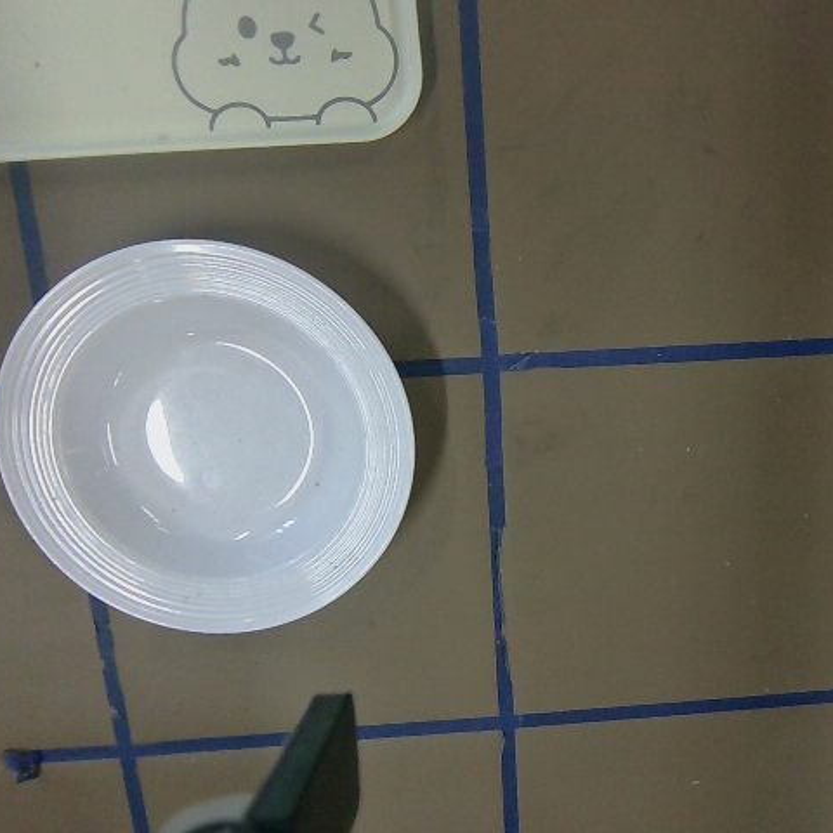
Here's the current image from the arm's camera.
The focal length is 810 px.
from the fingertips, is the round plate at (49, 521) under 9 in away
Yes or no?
no
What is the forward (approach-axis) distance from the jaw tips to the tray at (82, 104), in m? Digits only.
0.280
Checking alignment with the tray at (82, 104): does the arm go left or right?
left
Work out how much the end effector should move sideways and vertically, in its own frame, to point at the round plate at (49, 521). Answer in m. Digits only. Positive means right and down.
-0.282, 0.032
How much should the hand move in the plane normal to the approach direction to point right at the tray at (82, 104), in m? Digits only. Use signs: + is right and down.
-0.249, -0.190
